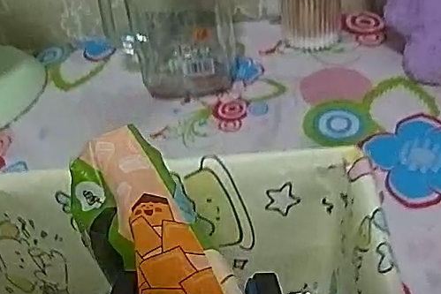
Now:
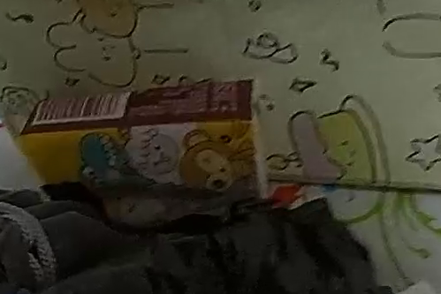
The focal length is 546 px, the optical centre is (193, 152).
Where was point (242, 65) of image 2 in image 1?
out of view
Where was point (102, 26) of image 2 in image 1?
out of view
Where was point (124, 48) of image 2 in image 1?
out of view
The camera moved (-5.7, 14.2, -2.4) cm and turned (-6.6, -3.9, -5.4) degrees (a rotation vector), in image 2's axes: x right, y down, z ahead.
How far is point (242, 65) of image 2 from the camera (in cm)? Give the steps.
Same point in image 1: out of view, so can't triangulate
Depth by eye: about 16.4 cm
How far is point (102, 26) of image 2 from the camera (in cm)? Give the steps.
Same point in image 1: out of view, so can't triangulate
Depth by eye: about 16.3 cm
